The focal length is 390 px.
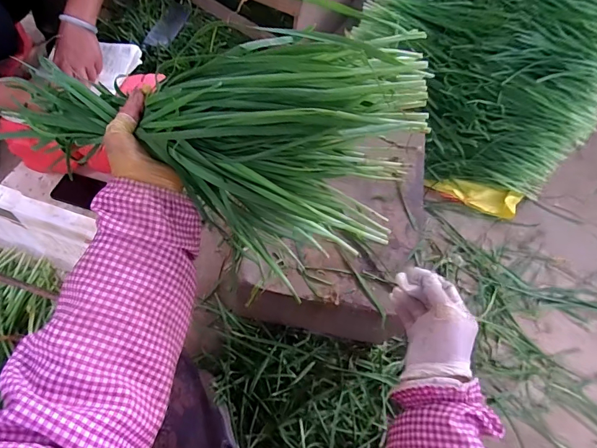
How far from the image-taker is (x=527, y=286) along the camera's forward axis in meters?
0.907

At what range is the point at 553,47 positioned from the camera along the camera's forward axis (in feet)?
3.193

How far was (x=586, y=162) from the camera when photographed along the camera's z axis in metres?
1.113

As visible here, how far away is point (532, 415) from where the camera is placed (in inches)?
30.85

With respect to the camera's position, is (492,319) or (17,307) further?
(492,319)

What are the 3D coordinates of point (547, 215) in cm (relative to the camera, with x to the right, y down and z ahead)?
(59.5, -2.0, 100.4)

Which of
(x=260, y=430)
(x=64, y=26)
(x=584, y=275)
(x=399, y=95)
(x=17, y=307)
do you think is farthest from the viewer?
(x=584, y=275)

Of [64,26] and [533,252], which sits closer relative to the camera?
[64,26]

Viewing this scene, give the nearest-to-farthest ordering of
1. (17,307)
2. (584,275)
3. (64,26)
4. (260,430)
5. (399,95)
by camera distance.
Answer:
(399,95) < (17,307) < (260,430) < (64,26) < (584,275)

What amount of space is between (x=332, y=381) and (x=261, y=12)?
3.472 feet

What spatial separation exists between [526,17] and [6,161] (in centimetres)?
133.6

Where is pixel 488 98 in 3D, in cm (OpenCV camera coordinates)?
(44.0, -29.5, 96.4)

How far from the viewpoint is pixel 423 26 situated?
1.011m

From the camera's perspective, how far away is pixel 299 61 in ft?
1.112

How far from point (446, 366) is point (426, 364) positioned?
20 mm

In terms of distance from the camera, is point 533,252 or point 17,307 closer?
point 17,307

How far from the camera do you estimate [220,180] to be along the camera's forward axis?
37.0 cm

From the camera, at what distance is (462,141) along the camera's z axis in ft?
3.131

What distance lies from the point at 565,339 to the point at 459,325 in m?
0.598

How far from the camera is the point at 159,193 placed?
1.111ft

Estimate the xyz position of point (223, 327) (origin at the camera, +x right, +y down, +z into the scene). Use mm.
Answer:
(-152, 205, 760)

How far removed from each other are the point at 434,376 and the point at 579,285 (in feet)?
2.378

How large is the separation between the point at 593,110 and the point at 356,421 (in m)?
0.882
